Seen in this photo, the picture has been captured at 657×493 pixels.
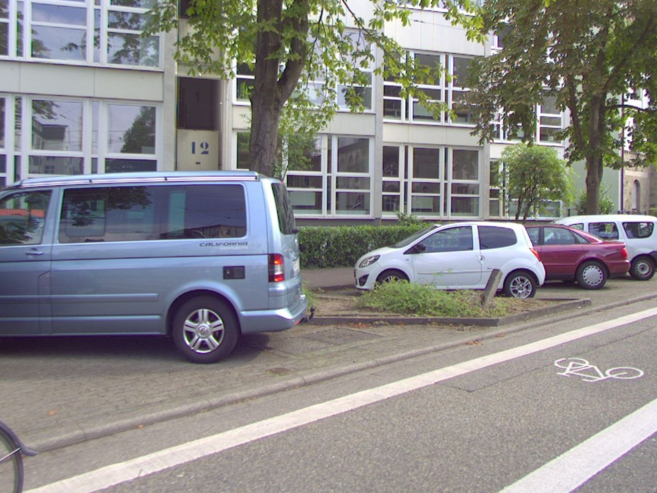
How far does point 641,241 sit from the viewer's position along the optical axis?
14335 millimetres

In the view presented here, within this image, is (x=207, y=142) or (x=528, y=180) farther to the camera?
(x=528, y=180)

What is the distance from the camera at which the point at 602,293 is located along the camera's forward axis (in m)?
11.1

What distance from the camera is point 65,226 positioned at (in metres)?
5.92

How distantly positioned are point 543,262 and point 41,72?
40.3 feet

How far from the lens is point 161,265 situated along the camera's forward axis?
5.69 m

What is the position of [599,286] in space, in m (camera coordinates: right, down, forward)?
(5.90, 0.82, 12.30)

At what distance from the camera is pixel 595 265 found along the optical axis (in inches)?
482

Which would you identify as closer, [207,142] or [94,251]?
[94,251]

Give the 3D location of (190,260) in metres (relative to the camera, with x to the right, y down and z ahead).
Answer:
(-1.44, 0.13, 5.68)

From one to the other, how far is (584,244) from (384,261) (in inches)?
194

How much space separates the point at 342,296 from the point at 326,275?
3.68 m

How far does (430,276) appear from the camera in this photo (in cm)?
1036

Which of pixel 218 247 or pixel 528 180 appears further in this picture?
pixel 528 180

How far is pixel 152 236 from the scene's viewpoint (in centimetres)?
578

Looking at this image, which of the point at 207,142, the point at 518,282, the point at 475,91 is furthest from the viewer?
the point at 207,142

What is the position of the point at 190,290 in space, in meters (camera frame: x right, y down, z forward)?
(-1.50, 0.45, 5.94)

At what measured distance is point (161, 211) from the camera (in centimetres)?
588

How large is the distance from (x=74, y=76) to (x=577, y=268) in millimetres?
12731

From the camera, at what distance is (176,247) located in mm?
5679

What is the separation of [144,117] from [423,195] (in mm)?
11276

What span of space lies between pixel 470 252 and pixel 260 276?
575cm

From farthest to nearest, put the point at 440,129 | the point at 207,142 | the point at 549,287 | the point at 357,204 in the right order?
1. the point at 440,129
2. the point at 357,204
3. the point at 207,142
4. the point at 549,287
